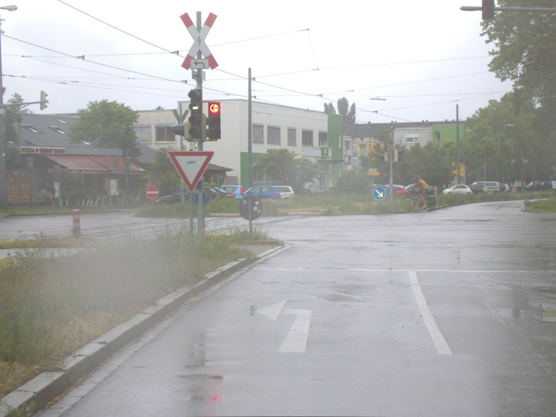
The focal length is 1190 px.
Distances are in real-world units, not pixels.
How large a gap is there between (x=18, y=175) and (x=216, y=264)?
52.2 m

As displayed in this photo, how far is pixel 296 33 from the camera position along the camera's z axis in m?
20.9

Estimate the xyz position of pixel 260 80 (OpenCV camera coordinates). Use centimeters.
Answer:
(-39, -279, 2621)

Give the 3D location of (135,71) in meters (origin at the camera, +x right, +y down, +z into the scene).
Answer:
(-3.11, -2.96, 25.91)

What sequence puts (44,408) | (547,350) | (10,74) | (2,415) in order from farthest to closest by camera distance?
(10,74), (547,350), (44,408), (2,415)

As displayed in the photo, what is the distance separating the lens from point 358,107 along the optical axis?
21032 millimetres

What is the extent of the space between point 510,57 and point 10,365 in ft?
213

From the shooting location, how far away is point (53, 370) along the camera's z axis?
9.01 meters

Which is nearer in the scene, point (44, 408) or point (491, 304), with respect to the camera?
point (44, 408)

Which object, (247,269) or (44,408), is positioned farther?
(247,269)

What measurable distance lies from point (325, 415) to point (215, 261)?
504 inches

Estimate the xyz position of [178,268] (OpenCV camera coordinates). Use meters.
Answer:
(-1.41, 0.84, 16.86)

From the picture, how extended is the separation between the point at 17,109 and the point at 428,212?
90.6 ft

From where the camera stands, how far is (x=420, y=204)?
179 ft

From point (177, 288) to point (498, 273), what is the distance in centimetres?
703

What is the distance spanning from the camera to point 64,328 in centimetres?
1137

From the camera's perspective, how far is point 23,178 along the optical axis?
3118 inches

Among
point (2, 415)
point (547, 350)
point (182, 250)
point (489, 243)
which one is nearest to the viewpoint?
point (2, 415)

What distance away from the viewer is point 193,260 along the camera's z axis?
1733 centimetres

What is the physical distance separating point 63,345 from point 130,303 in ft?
12.2

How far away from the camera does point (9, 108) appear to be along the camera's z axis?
61.0 m

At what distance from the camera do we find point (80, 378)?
9208 mm

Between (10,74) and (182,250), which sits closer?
(182,250)
